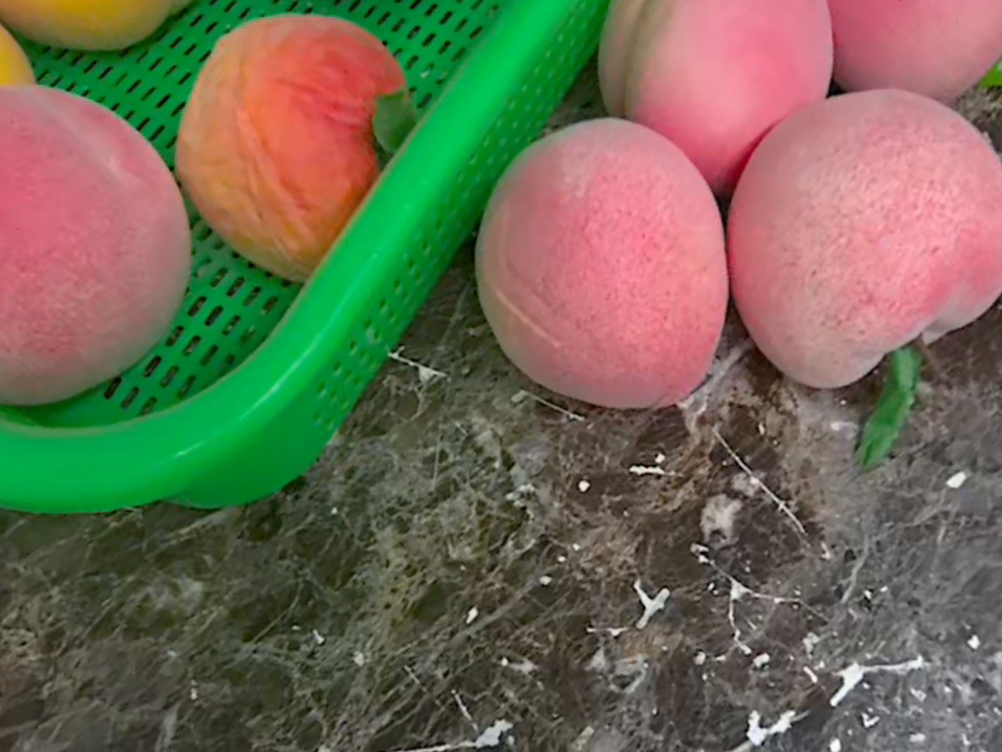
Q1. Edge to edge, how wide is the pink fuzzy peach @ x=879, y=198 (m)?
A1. About 0.080 meters across.

